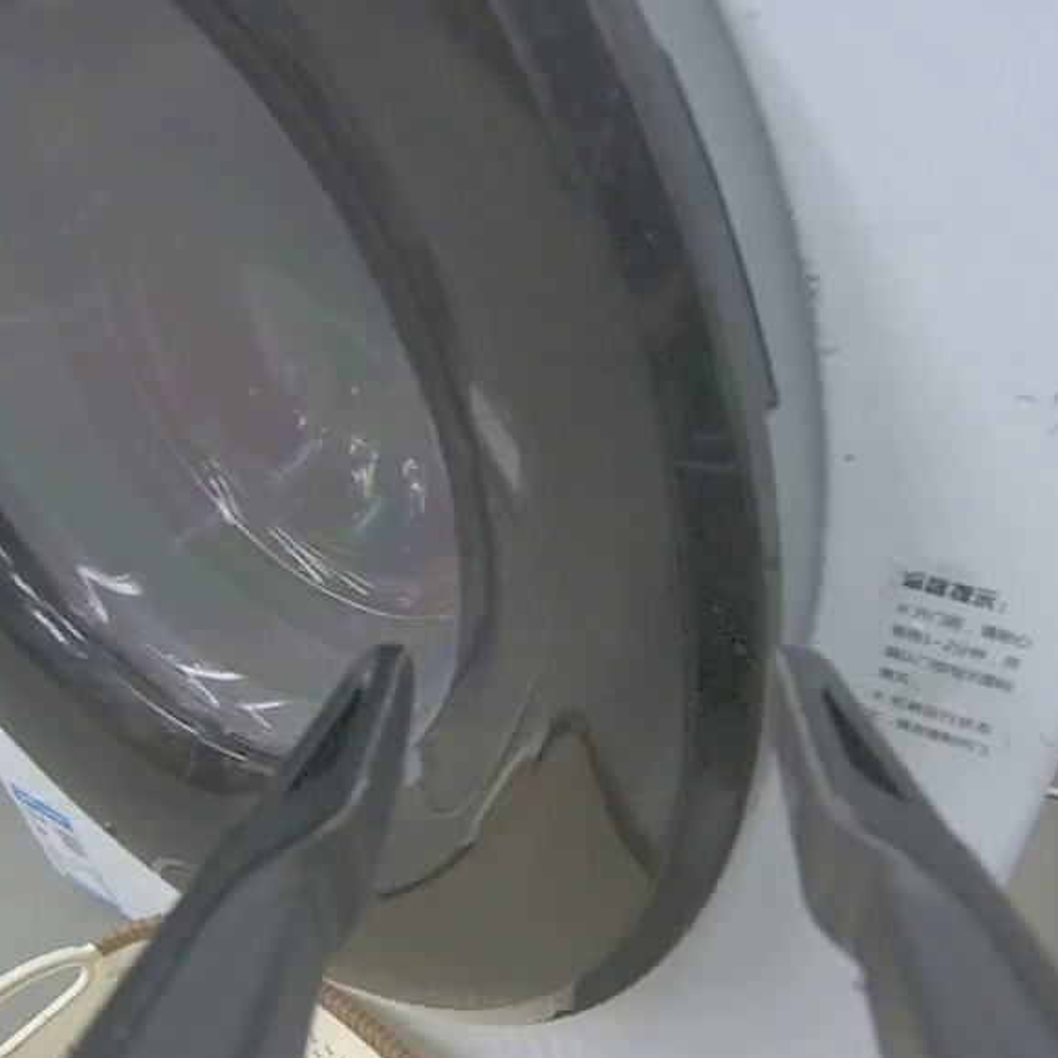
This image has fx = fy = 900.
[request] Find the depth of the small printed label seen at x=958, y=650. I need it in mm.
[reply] 206 millimeters
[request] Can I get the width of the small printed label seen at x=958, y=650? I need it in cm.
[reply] 3.1 centimeters
